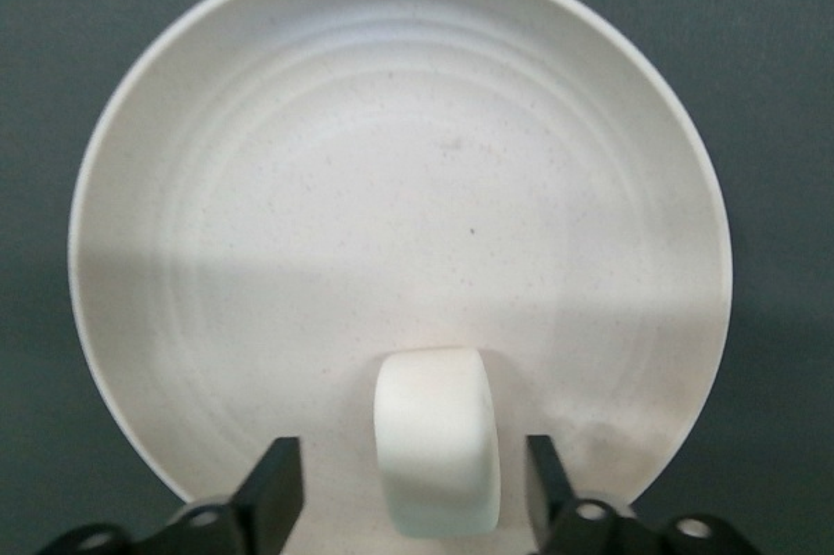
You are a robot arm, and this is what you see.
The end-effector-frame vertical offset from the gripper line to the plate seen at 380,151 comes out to four inches up.
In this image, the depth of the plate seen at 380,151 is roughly seven inches.
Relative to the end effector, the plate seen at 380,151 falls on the left.
